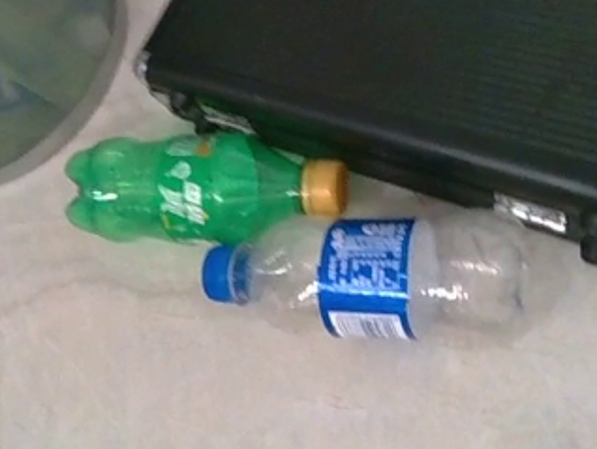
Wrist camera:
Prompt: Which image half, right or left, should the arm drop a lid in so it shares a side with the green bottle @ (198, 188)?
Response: left

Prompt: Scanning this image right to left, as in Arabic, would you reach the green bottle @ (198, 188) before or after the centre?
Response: after

